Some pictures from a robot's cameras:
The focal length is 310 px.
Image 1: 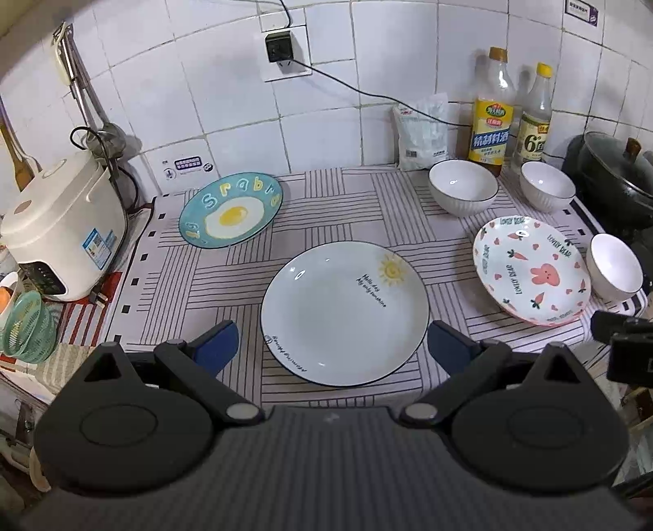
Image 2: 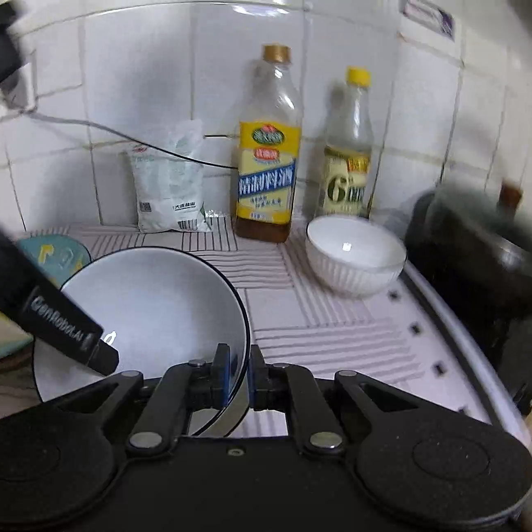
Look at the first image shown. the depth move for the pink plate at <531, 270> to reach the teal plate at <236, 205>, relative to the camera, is farther
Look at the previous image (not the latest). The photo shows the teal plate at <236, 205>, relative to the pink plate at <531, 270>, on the left.
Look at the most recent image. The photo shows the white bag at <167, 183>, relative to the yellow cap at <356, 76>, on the left.
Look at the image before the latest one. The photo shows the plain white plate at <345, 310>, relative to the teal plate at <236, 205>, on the right.
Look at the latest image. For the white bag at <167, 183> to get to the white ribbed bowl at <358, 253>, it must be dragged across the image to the right.
